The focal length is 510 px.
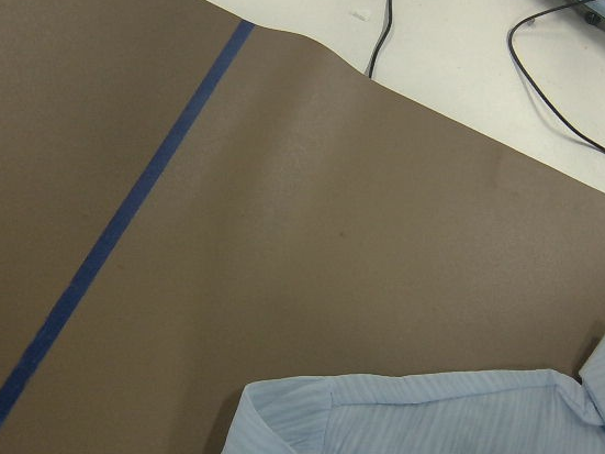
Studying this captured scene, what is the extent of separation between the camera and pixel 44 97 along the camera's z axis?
313 mm

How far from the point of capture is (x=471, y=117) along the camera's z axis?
0.49 meters

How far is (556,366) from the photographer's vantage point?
0.31 meters

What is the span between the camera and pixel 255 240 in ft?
1.00

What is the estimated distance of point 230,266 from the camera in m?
0.30

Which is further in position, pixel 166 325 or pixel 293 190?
pixel 293 190

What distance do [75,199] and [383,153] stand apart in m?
0.19

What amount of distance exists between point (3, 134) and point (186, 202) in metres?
0.11

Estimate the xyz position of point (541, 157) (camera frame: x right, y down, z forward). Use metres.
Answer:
(0.231, -0.067, 0.487)

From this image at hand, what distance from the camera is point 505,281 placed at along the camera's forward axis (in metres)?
0.32

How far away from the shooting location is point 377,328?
0.30m

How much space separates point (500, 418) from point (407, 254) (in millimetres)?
108

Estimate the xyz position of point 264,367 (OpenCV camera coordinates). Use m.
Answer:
(-0.021, 0.077, 0.279)

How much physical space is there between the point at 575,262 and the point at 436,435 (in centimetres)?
15.1

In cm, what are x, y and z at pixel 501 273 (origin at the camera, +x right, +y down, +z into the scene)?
(12.7, 2.9, 32.3)

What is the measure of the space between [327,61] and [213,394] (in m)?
0.23

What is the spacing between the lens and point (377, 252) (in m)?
0.31

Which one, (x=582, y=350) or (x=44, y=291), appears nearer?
(x=44, y=291)

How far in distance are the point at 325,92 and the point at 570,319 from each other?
0.22 meters

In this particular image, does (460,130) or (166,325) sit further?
(460,130)

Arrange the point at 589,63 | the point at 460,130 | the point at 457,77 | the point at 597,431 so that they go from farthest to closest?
the point at 589,63 → the point at 457,77 → the point at 460,130 → the point at 597,431

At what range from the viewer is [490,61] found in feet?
1.70

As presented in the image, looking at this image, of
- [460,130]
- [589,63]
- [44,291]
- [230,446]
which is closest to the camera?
[230,446]
